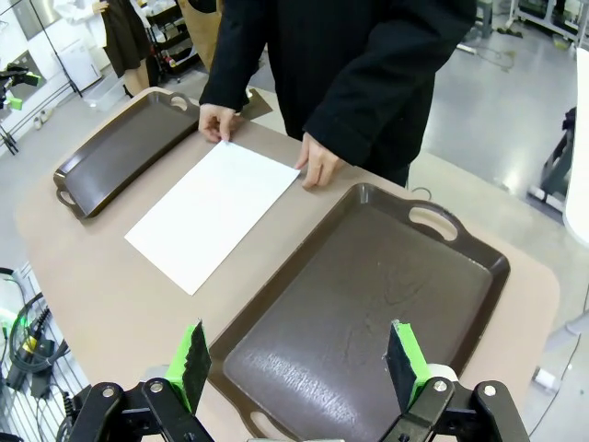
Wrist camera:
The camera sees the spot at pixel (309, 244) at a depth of 497 millimeters.
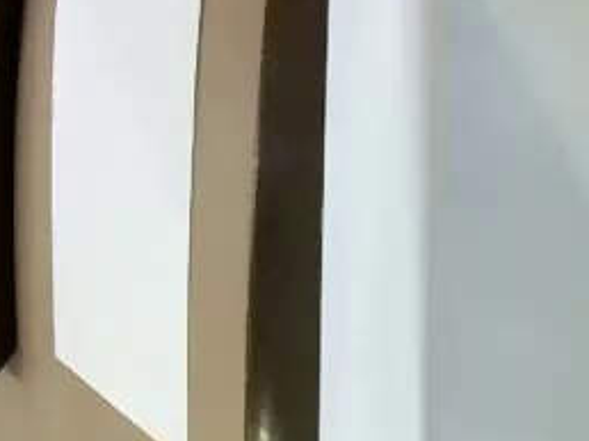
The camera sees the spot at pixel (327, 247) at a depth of 299 millimeters.
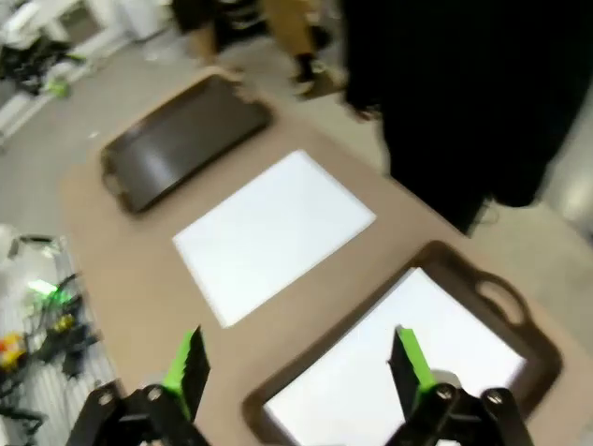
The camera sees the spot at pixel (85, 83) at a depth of 3227 millimeters.
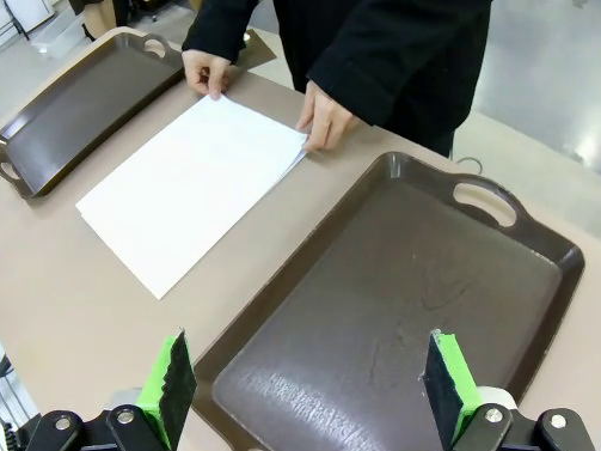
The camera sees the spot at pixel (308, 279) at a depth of 484 millimeters.
